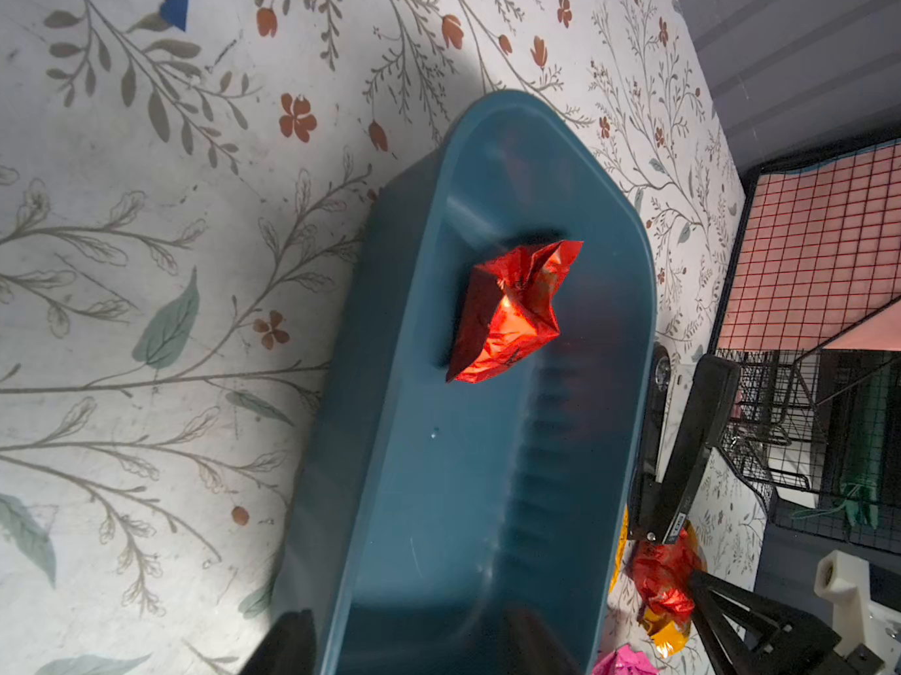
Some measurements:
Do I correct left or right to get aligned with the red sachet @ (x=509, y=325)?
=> right
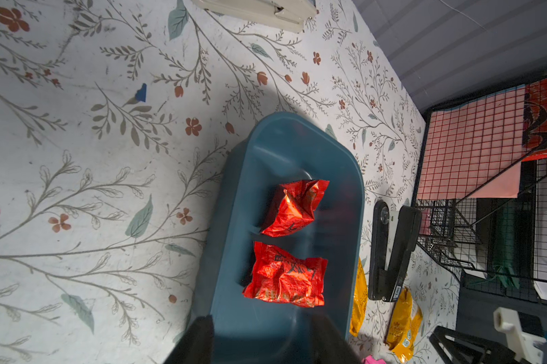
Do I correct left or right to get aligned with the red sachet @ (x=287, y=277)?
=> right
